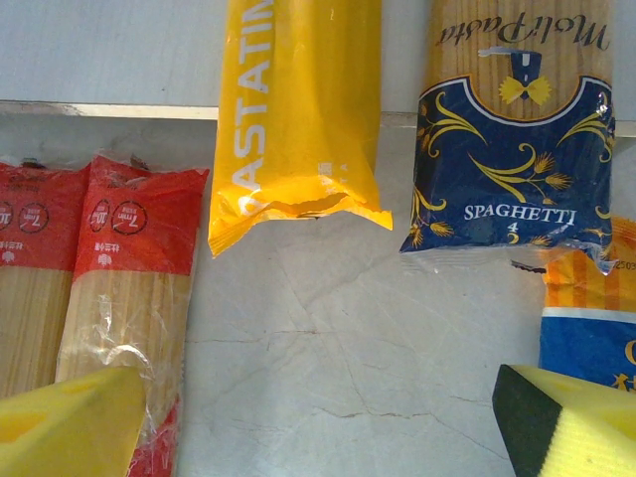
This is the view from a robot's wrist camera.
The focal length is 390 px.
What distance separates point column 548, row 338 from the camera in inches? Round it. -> 8 in
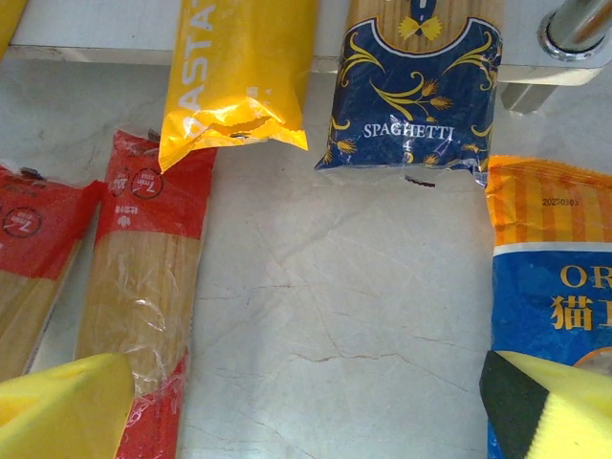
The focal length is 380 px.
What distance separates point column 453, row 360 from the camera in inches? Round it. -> 9 in
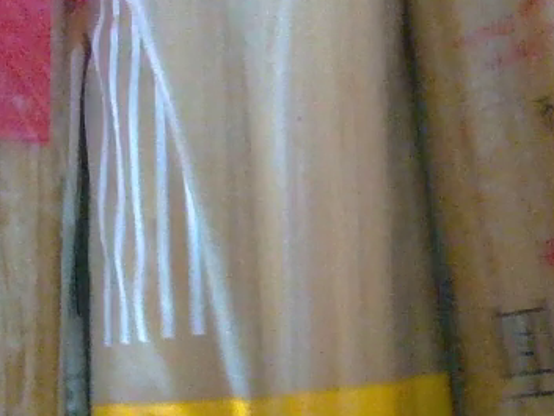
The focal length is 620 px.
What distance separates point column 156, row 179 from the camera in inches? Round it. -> 4 in
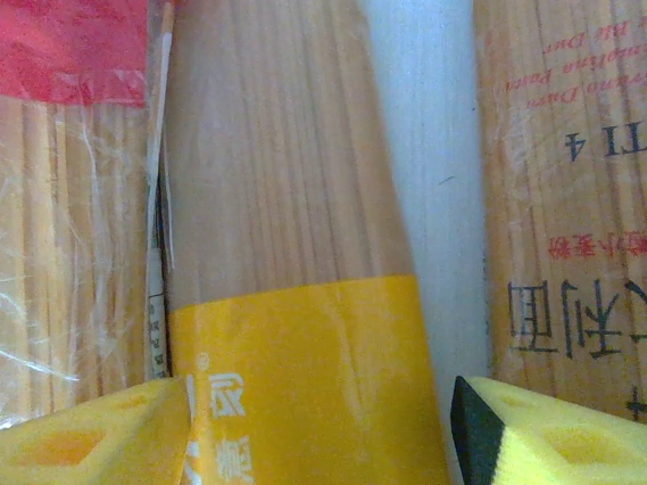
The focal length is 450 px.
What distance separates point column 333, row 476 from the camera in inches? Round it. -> 3 in
